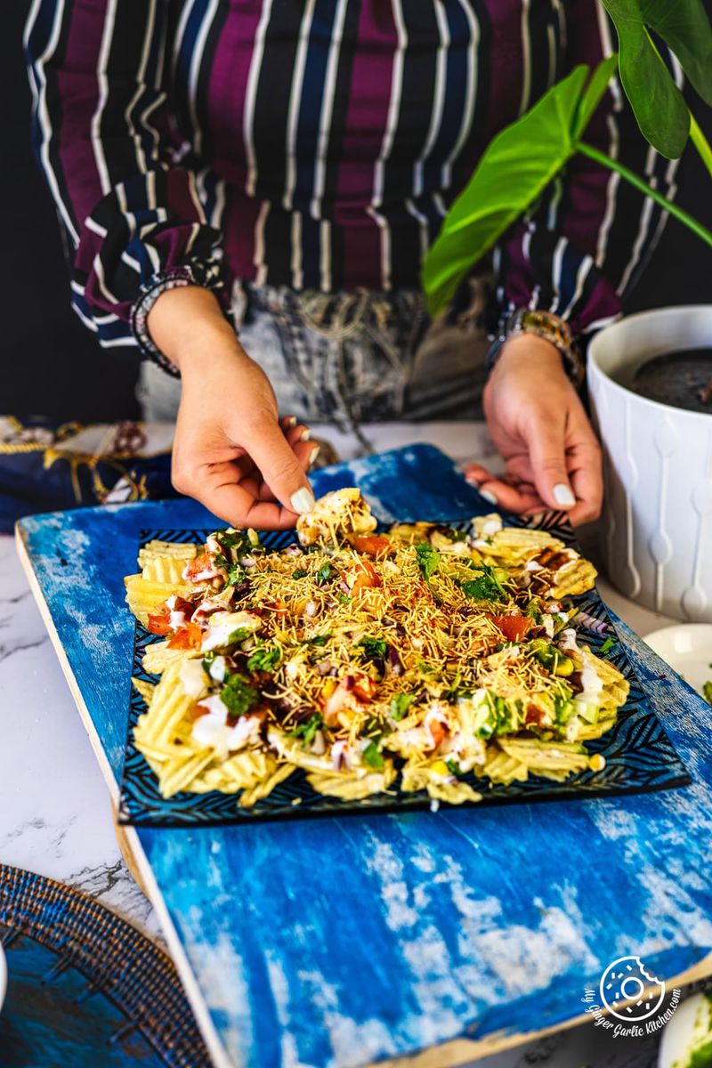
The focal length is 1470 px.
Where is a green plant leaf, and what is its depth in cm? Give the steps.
Position in the image: (504, 186)
Endpoints: (424, 297), (587, 68)
Apparent size = sqrt((587 - 424)^2 + (297 - 68)^2) = 281 px
Physical size ≈ 18.0 cm
Depth = focal length * physical size / apparent size = 1470 * 18.0 / 281 = 94.2 cm
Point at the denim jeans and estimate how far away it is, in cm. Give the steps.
Position in the image: (354, 357)
Endpoints: (143, 367), (482, 357)
Apparent size = sqrt((482 - 143)^2 + (367 - 357)^2) = 339 px
Physical size ≈ 26.8 cm
Depth = focal length * physical size / apparent size = 1470 * 26.8 / 339 = 116.2 cm
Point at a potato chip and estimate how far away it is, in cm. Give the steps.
Position in the image: (352, 781)
Endpoints: (310, 785), (394, 779)
Apparent size = sqrt((394 - 310)^2 + (785 - 779)^2) = 84 px
Physical size ≈ 4.1 cm
Depth = focal length * physical size / apparent size = 1470 * 4.1 / 84 = 71.7 cm
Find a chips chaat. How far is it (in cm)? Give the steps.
Position in the image: (369, 660)
Endpoints: (148, 656), (621, 677)
Apparent size = sqrt((621 - 148)^2 + (677 - 656)^2) = 473 px
Physical size ≈ 24.7 cm
Depth = focal length * physical size / apparent size = 1470 * 24.7 / 473 = 76.8 cm
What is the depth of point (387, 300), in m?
1.133
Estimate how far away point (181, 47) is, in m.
1.030
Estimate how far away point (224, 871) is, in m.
0.694
